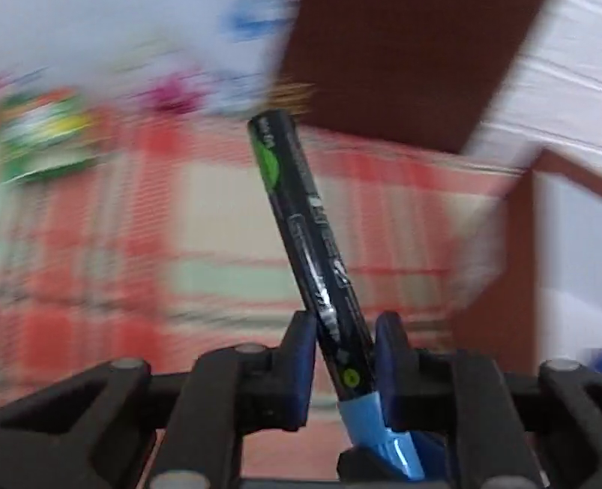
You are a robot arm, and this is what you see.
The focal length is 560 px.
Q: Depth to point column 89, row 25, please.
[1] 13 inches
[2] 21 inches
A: 1
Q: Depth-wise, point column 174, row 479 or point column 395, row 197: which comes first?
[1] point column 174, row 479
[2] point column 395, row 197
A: 1
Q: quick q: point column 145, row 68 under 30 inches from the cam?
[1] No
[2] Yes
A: 2
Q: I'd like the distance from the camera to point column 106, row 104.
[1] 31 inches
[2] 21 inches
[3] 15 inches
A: 3
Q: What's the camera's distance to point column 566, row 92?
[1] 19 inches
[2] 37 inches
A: 1
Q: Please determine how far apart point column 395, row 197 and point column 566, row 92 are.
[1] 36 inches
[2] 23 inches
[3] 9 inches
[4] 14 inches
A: 3
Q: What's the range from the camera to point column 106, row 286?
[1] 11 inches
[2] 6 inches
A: 1
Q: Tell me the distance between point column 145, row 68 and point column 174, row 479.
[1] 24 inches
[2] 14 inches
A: 2
